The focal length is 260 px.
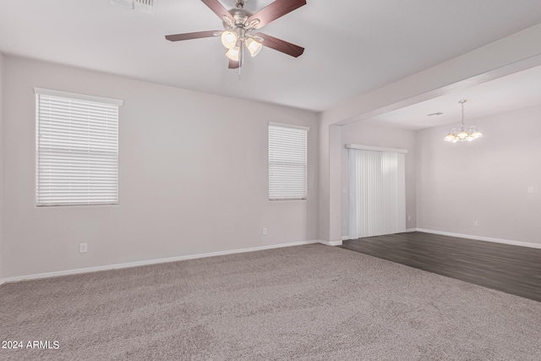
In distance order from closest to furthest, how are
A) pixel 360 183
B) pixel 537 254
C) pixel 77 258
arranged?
pixel 77 258
pixel 537 254
pixel 360 183

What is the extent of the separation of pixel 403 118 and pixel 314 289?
15.8 ft

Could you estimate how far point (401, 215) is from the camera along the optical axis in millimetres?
7113

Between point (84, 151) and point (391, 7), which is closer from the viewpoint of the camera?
point (391, 7)

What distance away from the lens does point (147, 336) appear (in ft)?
6.91

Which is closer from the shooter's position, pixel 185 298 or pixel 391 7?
pixel 391 7

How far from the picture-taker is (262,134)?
5.09 m

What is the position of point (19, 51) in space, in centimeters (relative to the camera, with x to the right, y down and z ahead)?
(-303, -156, 318)

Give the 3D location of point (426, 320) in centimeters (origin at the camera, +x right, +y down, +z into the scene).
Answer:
(137, 124, 233)

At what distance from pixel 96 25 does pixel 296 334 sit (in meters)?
3.46

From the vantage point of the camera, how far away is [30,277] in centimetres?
338

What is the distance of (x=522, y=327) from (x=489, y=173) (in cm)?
485

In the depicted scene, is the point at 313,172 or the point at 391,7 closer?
the point at 391,7

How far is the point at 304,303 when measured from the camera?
269 centimetres

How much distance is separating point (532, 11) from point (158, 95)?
4.54m

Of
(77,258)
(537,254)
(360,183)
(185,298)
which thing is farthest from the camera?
(360,183)

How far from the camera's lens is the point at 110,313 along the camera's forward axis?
2490 mm

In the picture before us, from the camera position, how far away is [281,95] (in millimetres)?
4629

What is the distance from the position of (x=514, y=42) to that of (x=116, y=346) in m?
4.64

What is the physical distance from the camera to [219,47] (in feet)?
10.1

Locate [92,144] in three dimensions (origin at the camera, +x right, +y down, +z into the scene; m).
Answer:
(-2.52, -0.50, 3.73)

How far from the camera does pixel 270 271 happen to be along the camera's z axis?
3.72 meters

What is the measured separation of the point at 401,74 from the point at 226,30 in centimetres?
266
